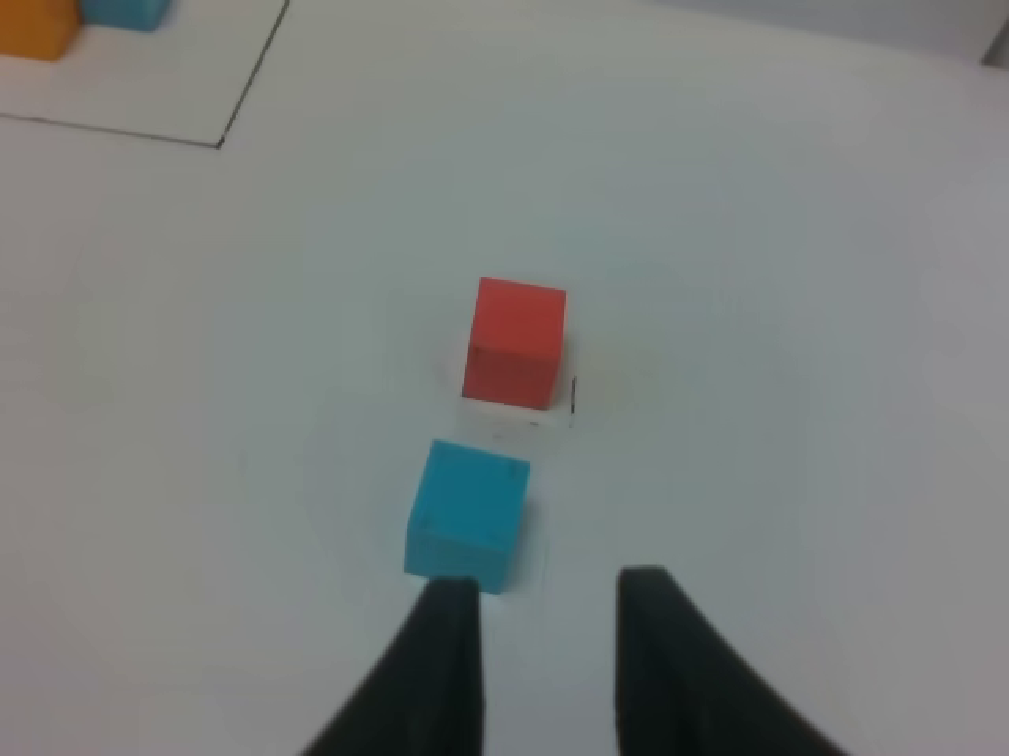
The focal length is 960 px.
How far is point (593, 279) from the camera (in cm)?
49.1
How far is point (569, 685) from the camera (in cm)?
35.6
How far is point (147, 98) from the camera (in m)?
0.528
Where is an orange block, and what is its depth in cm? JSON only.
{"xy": [37, 27], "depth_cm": 52.2}
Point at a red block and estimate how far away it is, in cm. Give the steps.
Location: (516, 337)
Edge pixels: (506, 404), (526, 284)
Apparent span = √((526 − 506)² + (404 − 284)²) = 122 px
Actual span ≈ 5.4 cm
Depth = focal length × actual span / apparent span = 960 × 5.4 / 122 = 42.5 cm
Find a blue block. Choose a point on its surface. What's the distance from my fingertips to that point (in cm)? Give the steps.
Where the fingertips would meet: at (527, 618), depth ≈ 12.0 cm
Blue block: at (467, 504), depth ≈ 36.1 cm
Forward = object depth − fingertip depth = 36.1 − 12.0 = 24.1 cm
Right of the fingertips ≈ -1.8 cm
Down from the fingertips ≈ 1.7 cm
Straight-line distance = √(forward² + right² + down²) = √(24.1² + (-1.8)² + 1.7²) = 24.2 cm
